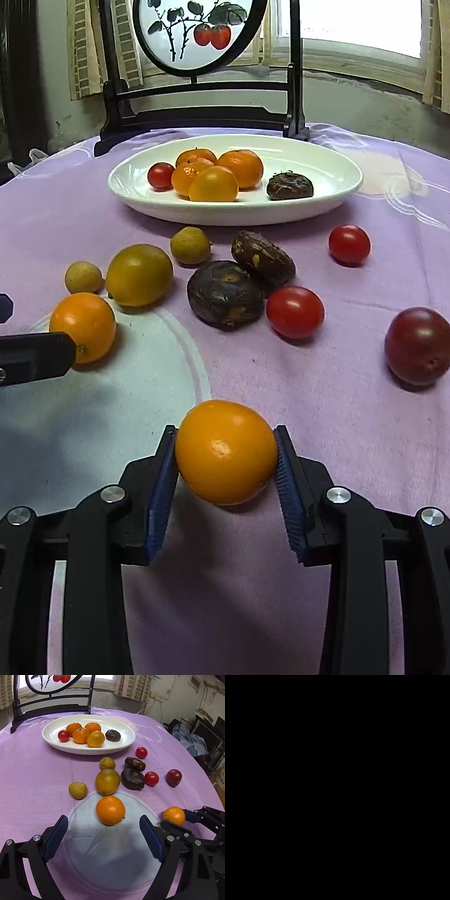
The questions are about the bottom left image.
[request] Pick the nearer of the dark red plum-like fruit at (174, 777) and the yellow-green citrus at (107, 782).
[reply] the yellow-green citrus
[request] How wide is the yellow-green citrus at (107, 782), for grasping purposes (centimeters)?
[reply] 3.9 centimeters
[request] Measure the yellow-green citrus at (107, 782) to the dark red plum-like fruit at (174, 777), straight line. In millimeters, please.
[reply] 155 millimeters
